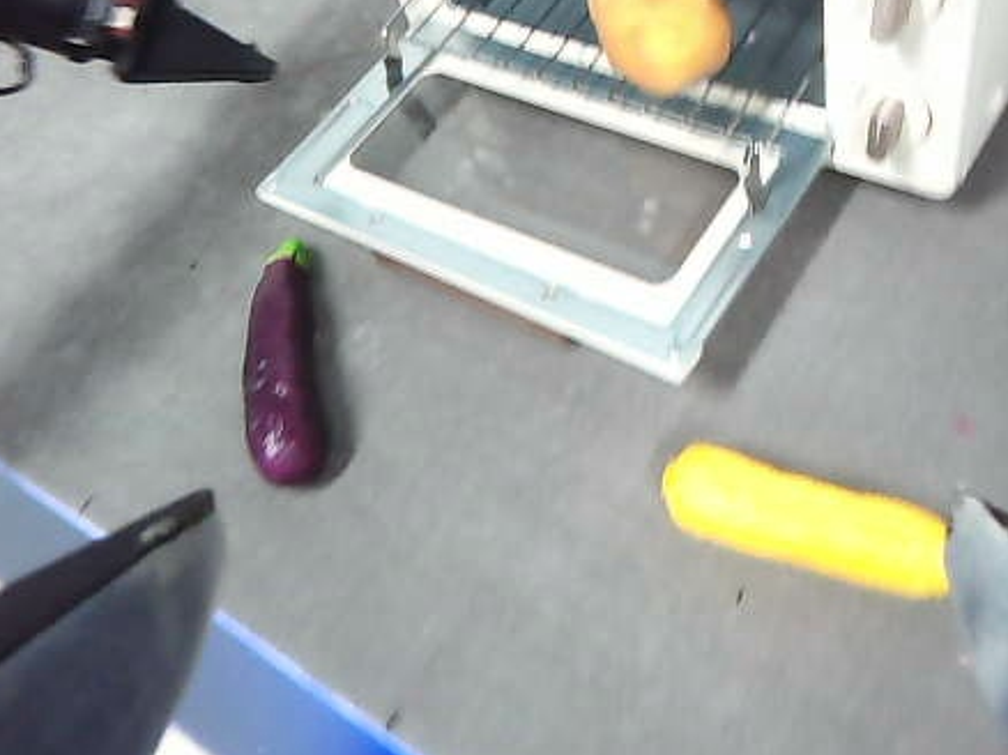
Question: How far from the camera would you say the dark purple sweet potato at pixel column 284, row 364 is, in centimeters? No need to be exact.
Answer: The camera is 54 cm from the dark purple sweet potato at pixel column 284, row 364.

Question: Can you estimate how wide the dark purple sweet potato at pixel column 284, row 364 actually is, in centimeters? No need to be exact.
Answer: Around 4 cm across.

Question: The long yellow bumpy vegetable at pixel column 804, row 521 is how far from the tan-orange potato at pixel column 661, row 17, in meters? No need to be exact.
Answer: My estimate is 0.24 m.

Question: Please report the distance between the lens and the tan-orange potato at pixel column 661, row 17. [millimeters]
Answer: The depth is 484 mm.

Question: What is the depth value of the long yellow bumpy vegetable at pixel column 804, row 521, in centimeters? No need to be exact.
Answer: I'd say 44 cm.

